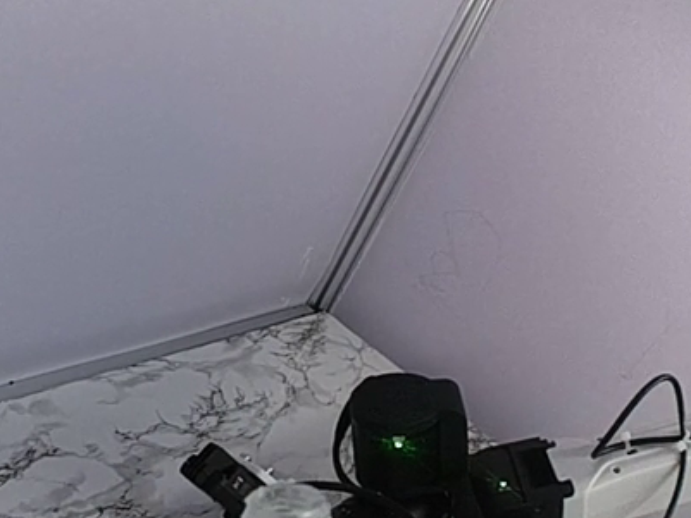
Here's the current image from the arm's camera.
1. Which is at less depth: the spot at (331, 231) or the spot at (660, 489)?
the spot at (660, 489)
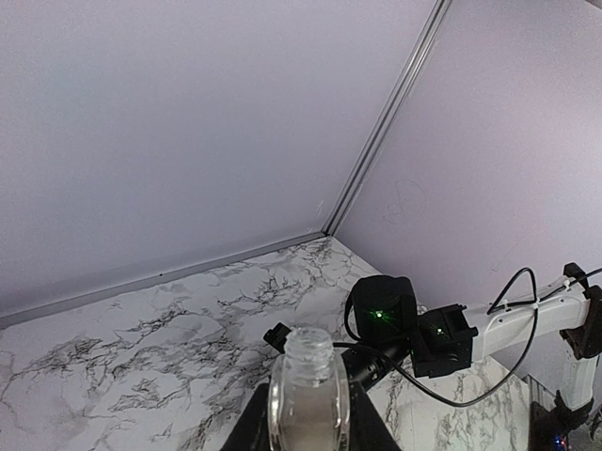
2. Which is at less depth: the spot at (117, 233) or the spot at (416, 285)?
the spot at (117, 233)
